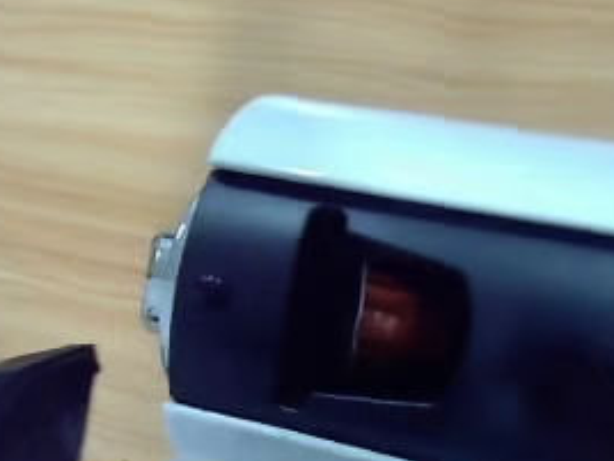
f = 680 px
- What's the depth of the spot at pixel (271, 241) in this frame?
- 5.4 inches
- Estimate the camera's range to the spot at pixel (5, 141).
- 16.1 inches
- What's the depth of the spot at pixel (470, 5) in this frame?
- 14.2 inches
- Distance of the spot at pixel (129, 418) from the lens?
- 14.6 inches
- What's the camera depth reading for the spot at pixel (63, 287)?
- 15.3 inches
